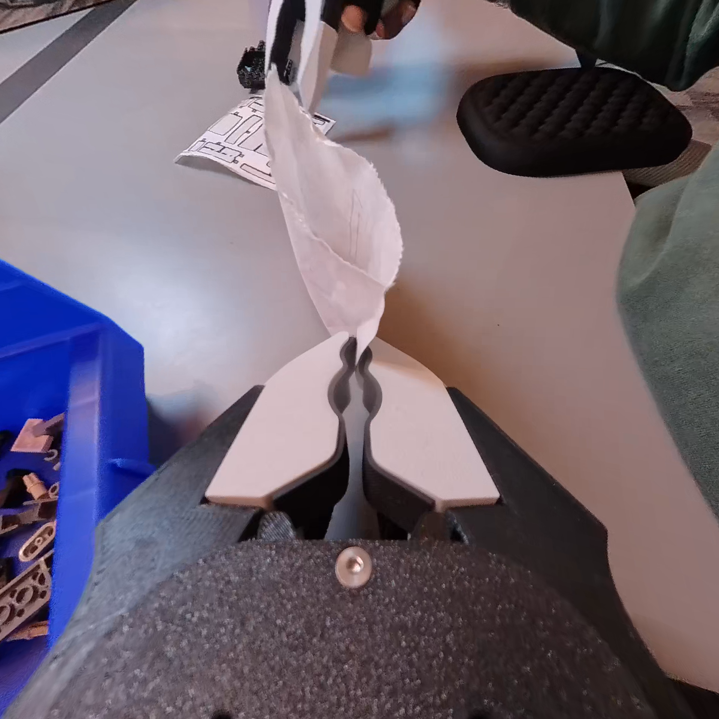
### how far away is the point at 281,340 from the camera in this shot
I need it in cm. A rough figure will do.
18

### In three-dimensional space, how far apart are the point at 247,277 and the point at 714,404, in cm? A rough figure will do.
26

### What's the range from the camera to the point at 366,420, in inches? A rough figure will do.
6

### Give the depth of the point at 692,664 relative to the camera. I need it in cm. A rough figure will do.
12

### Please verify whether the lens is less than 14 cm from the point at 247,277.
no

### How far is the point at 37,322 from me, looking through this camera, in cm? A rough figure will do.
12

